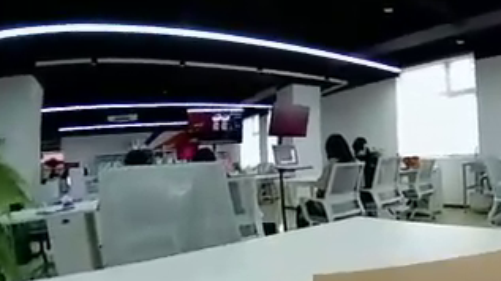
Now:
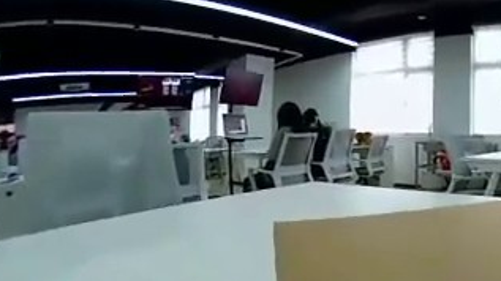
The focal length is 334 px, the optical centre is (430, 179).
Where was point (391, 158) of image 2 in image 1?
[439, 180]
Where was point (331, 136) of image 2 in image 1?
[378, 164]
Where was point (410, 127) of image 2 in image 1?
[456, 148]
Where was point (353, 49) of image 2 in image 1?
[396, 75]
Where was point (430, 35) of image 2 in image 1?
[471, 57]
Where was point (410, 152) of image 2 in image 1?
[457, 174]
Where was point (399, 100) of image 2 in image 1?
[444, 122]
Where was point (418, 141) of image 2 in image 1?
[464, 162]
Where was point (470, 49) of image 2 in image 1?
out of view
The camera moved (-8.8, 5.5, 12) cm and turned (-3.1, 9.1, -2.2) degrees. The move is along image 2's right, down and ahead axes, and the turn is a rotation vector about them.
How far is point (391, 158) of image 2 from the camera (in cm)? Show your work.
Same point in image 1: (439, 180)
Lens distortion: small
With the camera's turn undone = (439, 180) rotated by (3.1, -9.1, 2.2) degrees = (386, 161)
Disparity in x = 386 - 391 = -5 px, too small to triangulate
Depth by eye ≈ 551.8 cm
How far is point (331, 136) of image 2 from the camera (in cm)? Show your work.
Same point in image 1: (378, 164)
Lens distortion: small
With the camera's turn undone = (378, 164) rotated by (3.1, -9.1, 2.2) degrees = (322, 142)
Disparity in x = 322 - 331 = -9 px, too small to triangulate
Depth by eye ≈ 316.7 cm
